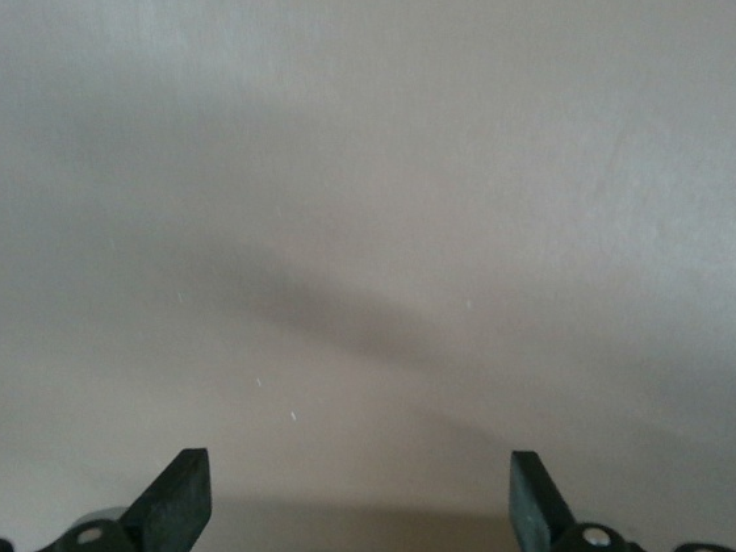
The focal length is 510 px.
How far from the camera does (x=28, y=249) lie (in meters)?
0.268

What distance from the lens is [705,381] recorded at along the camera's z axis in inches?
9.55

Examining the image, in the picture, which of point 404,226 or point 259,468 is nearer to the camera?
point 404,226

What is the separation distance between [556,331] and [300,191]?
14.2 centimetres

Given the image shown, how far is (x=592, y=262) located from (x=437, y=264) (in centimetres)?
7.3

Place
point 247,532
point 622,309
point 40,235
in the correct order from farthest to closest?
point 247,532 > point 40,235 > point 622,309

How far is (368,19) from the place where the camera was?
0.226 m

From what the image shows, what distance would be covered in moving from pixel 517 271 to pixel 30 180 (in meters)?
0.243

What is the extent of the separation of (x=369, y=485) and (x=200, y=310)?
13.0 cm

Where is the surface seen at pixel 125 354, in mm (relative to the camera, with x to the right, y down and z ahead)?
(-128, 42, 274)

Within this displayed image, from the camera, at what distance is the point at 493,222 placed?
0.782 ft

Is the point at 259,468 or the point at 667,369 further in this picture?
the point at 259,468

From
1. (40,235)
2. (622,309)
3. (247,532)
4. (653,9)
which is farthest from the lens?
(247,532)

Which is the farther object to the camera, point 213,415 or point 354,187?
point 213,415

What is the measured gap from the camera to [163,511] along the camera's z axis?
12.1cm

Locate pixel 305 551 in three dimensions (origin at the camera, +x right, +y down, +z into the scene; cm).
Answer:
(-3.6, 15.8, 28.9)

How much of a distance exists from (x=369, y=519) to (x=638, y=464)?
147 mm

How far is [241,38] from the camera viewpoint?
23.4cm

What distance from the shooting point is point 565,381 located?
9.86 inches

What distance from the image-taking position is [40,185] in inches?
10.22

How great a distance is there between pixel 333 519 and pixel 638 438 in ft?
0.556

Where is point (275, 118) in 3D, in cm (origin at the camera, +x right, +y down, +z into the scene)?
(-4.3, -7.3, 24.0)

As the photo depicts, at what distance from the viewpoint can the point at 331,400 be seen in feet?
0.875
